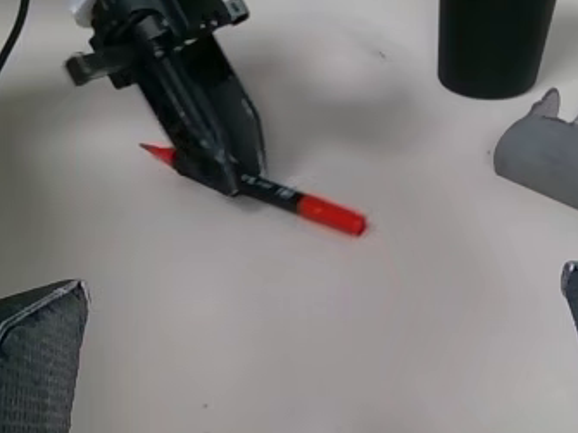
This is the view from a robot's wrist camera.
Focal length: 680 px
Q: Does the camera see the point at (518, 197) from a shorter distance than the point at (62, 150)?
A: yes
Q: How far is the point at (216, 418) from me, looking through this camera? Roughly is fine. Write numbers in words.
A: two hundred thirty-seven millimetres
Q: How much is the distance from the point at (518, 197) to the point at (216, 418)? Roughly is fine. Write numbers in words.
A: one hundred eighty-two millimetres
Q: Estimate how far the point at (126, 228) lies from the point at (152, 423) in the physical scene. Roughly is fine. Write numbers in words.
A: one hundred seventeen millimetres
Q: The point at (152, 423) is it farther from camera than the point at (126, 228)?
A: no
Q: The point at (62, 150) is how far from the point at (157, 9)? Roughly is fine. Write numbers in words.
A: one hundred eighteen millimetres
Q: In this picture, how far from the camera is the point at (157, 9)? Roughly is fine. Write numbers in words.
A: three hundred fourteen millimetres
